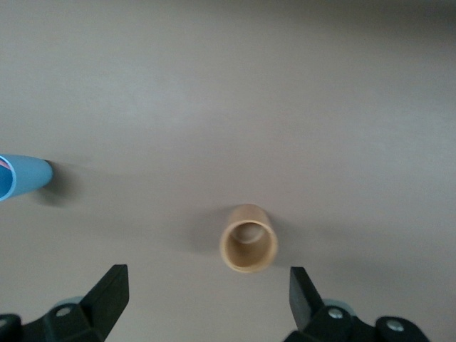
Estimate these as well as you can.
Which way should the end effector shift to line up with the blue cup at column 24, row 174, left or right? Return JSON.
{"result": "left"}
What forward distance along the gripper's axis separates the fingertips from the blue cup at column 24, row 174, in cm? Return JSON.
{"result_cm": 29}
